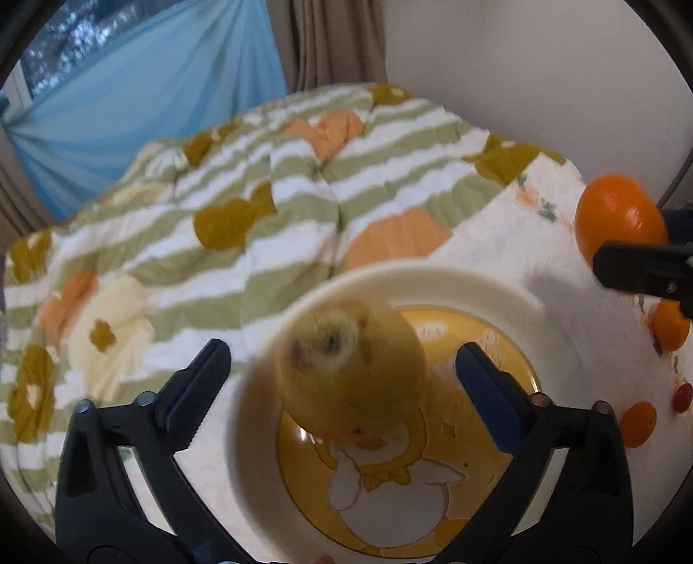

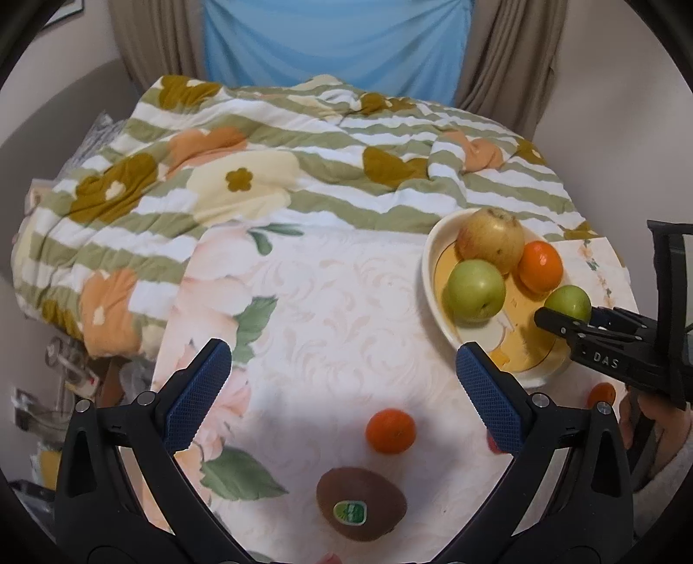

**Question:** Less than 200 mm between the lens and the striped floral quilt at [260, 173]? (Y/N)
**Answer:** N

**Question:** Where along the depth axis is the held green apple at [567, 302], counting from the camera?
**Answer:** I'd say 173 mm.

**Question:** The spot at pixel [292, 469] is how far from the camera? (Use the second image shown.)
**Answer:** Looks like 154 mm.

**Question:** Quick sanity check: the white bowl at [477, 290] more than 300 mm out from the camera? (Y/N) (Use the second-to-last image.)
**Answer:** N

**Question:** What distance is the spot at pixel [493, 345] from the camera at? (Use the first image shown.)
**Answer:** Looks like 144 mm.

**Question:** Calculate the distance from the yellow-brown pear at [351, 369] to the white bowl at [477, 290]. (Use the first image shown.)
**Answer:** ~99 mm

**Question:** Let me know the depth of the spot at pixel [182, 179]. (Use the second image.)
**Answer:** It's roughly 561 mm from the lens.

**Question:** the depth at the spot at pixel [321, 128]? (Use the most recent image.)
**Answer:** Somewhere near 702 mm.

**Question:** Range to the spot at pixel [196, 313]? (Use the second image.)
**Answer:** Somewhere near 219 mm.

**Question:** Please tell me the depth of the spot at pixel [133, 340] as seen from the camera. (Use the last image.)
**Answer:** It's roughly 395 mm from the lens.

